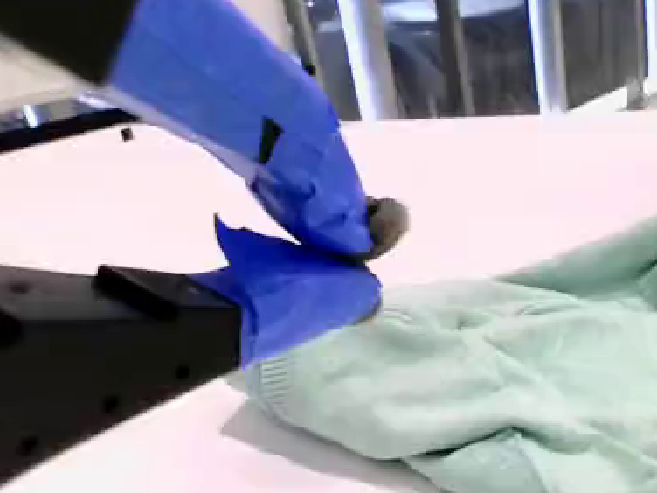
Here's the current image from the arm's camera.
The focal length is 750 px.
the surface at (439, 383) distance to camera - 14.1 cm
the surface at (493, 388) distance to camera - 13.7 cm
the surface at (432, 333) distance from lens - 15.0 cm
